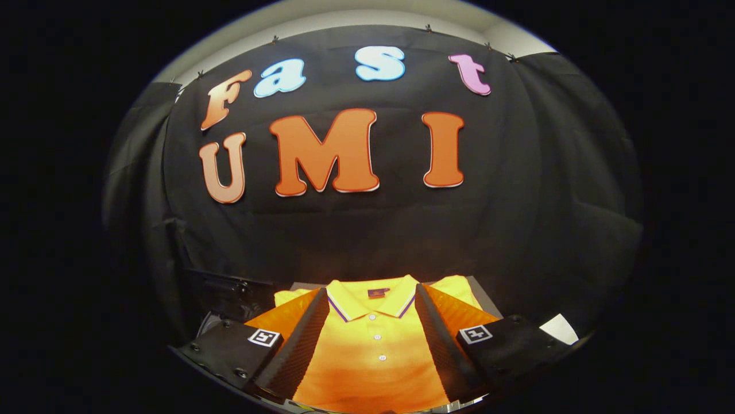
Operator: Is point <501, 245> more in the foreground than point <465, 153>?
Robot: no
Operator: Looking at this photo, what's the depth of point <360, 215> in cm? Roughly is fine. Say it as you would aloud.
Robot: fifty-four centimetres
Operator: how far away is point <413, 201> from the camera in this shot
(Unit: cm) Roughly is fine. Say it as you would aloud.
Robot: fifty-three centimetres
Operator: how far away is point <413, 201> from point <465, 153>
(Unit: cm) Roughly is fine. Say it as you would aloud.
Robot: twenty-three centimetres
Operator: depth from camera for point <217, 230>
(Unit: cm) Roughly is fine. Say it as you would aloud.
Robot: fifty-eight centimetres
